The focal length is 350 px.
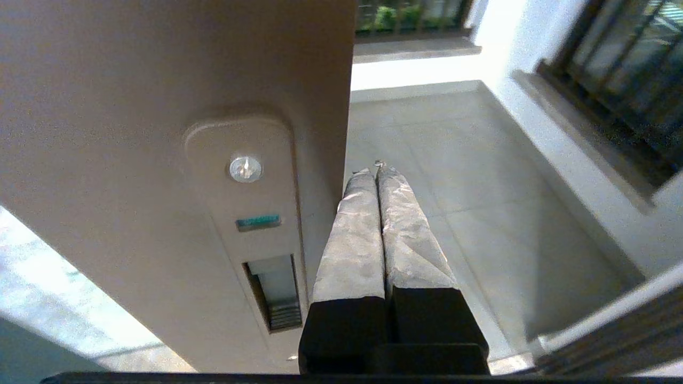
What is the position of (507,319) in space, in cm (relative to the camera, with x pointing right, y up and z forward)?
(59.5, -44.1, 124.8)

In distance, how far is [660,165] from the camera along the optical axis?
4.276ft

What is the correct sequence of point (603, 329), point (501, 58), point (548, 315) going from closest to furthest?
point (603, 329) → point (548, 315) → point (501, 58)

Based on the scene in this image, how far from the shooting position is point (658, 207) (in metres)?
1.21

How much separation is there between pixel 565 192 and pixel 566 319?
23.25 inches

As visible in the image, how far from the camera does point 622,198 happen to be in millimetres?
1331

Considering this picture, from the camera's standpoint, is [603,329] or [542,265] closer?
[603,329]

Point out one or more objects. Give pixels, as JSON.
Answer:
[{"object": "stile", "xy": [159, 107]}]

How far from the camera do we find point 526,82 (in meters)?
1.67

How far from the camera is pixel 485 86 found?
193.6 cm

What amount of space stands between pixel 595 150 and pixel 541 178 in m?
0.27

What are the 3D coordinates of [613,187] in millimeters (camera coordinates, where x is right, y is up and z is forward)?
(1067, 37, 1355)

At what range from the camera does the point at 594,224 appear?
1463mm

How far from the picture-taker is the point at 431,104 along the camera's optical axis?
185.0cm

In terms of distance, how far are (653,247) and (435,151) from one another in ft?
2.94

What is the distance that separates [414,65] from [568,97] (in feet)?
2.40

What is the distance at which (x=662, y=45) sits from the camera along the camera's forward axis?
4.125 ft

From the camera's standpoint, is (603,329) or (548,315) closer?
(603,329)
